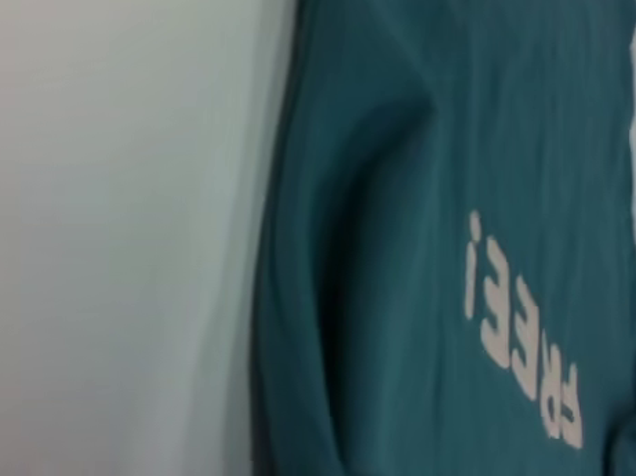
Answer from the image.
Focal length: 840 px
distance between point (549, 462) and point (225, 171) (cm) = 27.3
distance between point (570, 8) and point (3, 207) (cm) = 53.4
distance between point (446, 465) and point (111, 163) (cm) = 17.7
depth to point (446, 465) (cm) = 28.9
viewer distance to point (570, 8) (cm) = 59.8
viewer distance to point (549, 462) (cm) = 40.4
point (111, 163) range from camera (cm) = 16.3
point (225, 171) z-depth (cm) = 19.8
